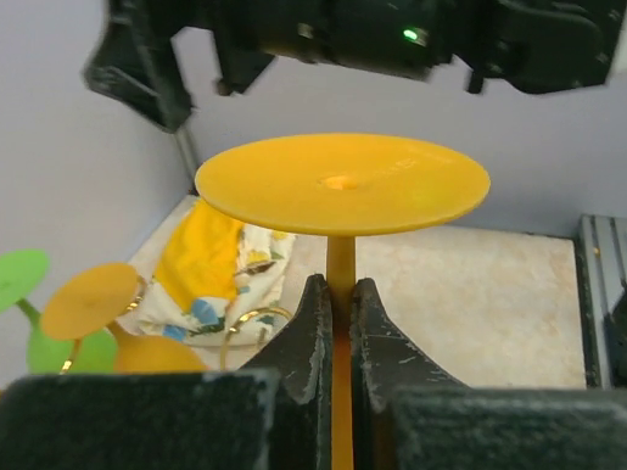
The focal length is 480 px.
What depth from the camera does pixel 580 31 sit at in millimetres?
209

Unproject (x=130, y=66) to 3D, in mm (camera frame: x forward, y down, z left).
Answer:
(265, -92, 100)

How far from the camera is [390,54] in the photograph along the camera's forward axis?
0.230m

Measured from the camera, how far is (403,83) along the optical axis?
2.373 feet

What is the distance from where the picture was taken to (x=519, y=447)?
30mm

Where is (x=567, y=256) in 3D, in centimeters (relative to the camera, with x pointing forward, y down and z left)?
(70.1, 3.3, -38.9)

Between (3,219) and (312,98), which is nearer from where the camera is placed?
(3,219)

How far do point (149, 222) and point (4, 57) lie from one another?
0.348m

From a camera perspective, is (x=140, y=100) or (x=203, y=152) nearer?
(x=140, y=100)

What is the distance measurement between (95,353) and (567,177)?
692mm

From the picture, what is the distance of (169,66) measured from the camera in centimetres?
24.7

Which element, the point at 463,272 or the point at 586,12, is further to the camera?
the point at 463,272

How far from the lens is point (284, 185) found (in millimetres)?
119

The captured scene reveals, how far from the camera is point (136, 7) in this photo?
22.0cm

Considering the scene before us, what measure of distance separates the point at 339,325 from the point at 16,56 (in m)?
0.682

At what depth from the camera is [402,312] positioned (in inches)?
26.13

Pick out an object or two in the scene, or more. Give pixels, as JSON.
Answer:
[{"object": "wine glass", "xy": [343, 184]}]

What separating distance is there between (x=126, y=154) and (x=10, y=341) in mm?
329
